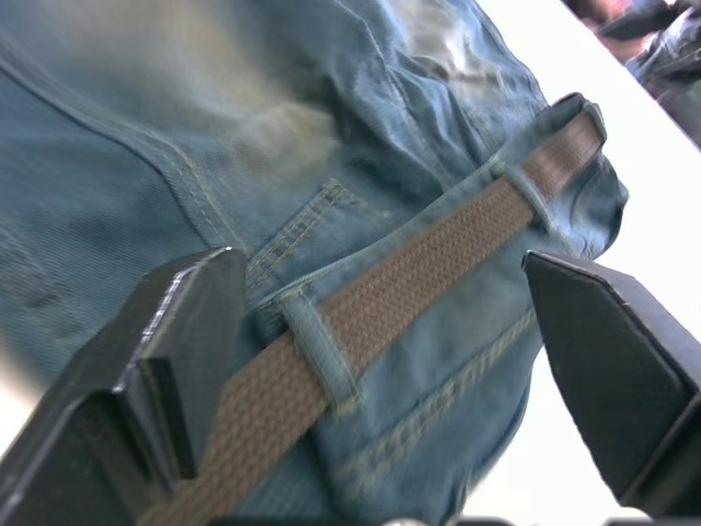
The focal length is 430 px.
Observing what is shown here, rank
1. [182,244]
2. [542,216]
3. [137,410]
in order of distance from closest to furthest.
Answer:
[137,410] → [182,244] → [542,216]

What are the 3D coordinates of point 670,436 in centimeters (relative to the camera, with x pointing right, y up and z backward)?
(4.6, -2.5, -6.1)

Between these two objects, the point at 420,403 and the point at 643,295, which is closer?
the point at 643,295

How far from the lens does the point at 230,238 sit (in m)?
0.156

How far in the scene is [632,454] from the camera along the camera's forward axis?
0.067 metres

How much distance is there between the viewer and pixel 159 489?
0.220 feet

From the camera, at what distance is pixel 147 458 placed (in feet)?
0.205

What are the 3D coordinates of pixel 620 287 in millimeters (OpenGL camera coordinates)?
(47, -5, -75)

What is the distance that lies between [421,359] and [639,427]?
10.5 cm

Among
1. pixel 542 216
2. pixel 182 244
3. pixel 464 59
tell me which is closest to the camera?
pixel 182 244

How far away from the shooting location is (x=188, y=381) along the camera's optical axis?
66 millimetres

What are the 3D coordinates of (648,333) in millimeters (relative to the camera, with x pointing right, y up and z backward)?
(46, -11, -65)

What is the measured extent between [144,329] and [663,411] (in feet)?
0.251

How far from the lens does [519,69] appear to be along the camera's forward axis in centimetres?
37.9

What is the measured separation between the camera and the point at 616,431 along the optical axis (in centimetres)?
7.1

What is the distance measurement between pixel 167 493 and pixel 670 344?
3.22 inches

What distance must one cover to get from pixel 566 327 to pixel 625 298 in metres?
0.015

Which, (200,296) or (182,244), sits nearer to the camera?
(200,296)

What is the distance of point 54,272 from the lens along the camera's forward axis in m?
0.116

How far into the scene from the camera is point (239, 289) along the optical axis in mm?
96

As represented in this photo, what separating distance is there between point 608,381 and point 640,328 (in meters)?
0.011

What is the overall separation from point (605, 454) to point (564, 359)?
0.018 meters

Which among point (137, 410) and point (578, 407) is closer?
point (137, 410)
